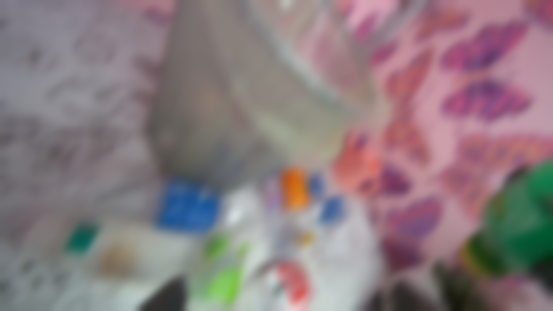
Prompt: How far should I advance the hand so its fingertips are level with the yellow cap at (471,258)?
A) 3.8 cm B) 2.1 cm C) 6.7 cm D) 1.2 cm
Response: C) 6.7 cm

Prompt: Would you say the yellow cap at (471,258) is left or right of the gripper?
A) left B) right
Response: B) right

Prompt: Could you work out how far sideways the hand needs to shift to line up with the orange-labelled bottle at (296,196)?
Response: right by 1.4 cm

